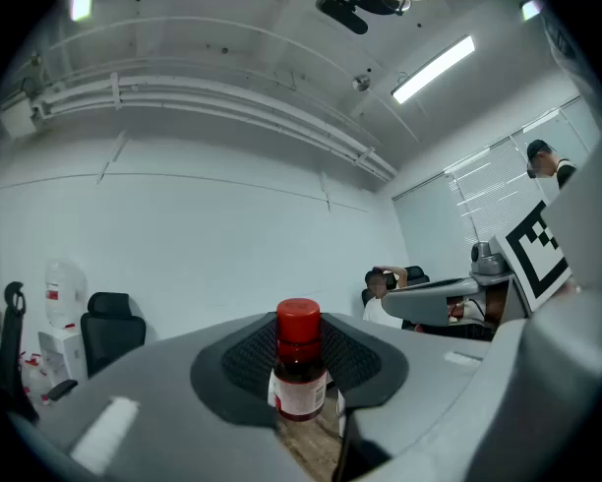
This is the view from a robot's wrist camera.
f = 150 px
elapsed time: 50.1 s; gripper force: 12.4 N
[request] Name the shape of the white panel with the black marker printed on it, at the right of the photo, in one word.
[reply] Square
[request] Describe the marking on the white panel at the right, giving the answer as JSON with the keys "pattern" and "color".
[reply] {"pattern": "blocky square marker", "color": "black"}
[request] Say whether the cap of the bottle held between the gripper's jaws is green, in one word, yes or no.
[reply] No
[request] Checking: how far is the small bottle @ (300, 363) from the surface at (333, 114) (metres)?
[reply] distance from the small bottle @ (300, 363) to the surface at (333, 114) is roughly 2.51 m
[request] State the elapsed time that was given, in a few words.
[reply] 50.1 s elapsed
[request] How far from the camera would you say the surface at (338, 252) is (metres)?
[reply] The camera's distance to the surface at (338, 252) comes out to 1.71 m.
